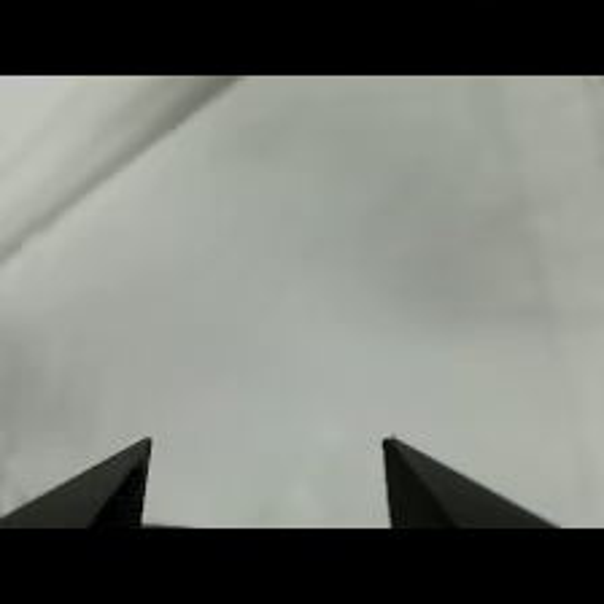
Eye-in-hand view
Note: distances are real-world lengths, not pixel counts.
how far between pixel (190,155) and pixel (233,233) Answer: 3.8 centimetres
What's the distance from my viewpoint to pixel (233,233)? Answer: 25.5 centimetres
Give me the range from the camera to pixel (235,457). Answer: 29.8 centimetres
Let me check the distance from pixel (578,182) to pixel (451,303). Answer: 5.1 centimetres
